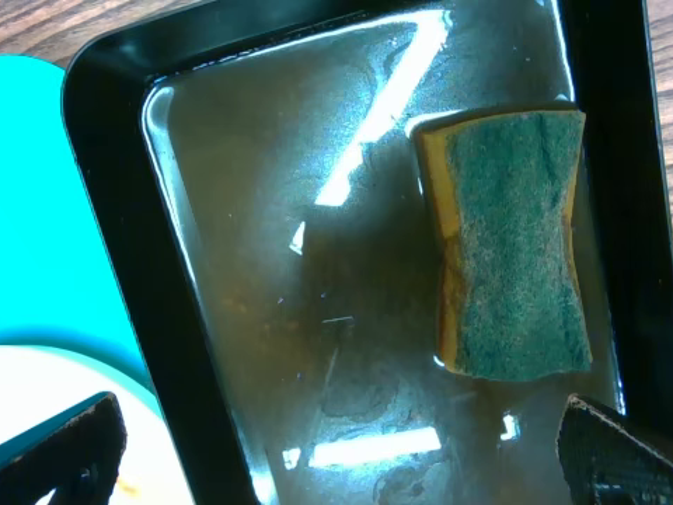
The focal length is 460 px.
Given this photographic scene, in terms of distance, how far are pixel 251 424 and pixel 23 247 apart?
13.7cm

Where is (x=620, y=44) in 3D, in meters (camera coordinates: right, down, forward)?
(0.089, -0.065, 0.140)

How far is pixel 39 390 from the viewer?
22.2 cm

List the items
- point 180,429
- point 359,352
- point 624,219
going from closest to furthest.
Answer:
point 624,219, point 180,429, point 359,352

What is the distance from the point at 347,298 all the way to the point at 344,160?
2.30 inches

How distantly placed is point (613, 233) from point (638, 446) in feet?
0.392

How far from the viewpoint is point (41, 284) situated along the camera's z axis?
21.7cm

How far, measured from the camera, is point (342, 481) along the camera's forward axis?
21.6 cm

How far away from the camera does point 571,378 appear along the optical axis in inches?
7.60

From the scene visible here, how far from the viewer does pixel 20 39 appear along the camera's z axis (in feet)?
0.647

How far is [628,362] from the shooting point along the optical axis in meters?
0.181

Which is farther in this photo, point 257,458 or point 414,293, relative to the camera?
point 257,458

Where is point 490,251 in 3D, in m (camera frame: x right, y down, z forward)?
(0.055, 0.000, 0.161)

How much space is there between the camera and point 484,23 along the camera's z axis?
17.0cm

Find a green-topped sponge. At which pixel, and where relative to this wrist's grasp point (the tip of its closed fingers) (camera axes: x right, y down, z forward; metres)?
[511, 246], offset (0.061, -0.037, 0.064)

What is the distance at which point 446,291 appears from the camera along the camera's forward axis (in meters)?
0.180

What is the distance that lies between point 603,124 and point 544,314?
7.0 cm

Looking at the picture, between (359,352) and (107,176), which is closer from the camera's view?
(107,176)
